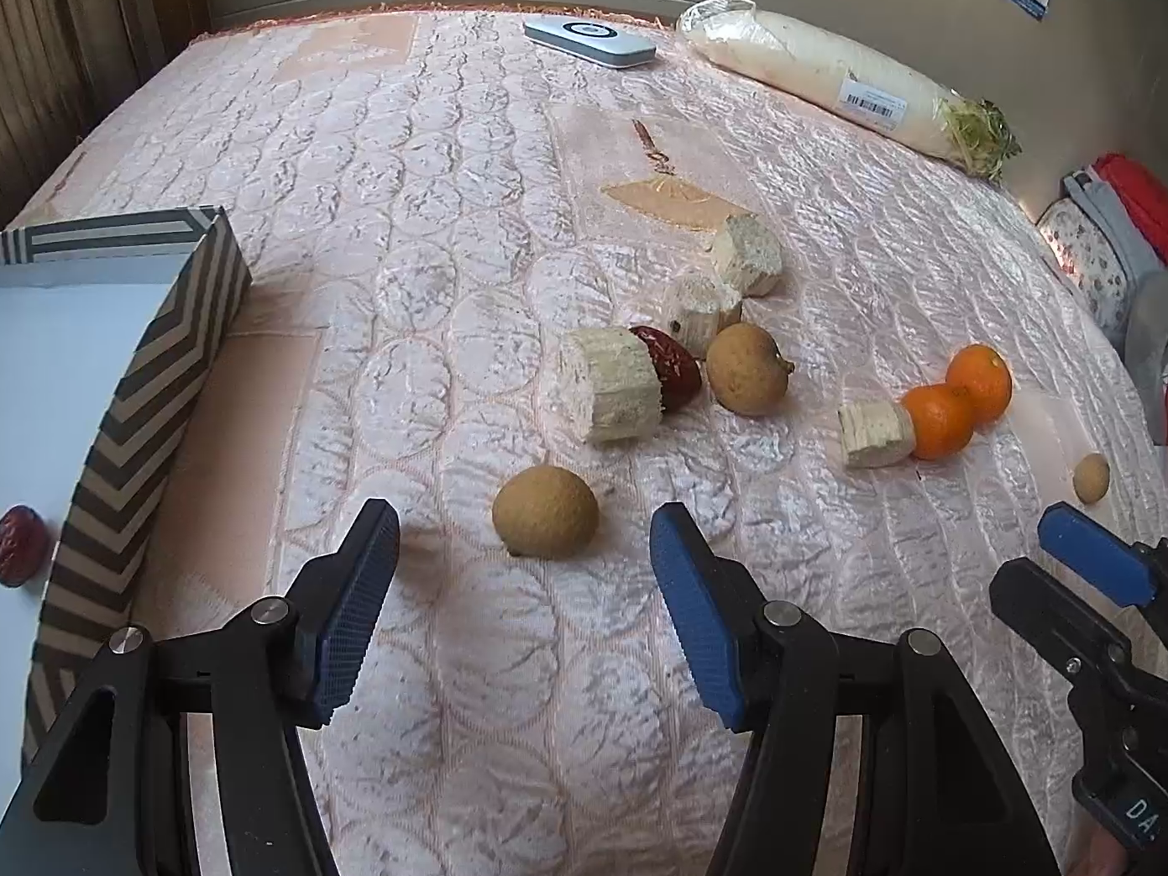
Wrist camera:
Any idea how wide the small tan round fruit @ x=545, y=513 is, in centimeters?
2.5
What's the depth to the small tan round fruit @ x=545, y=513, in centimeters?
11.5
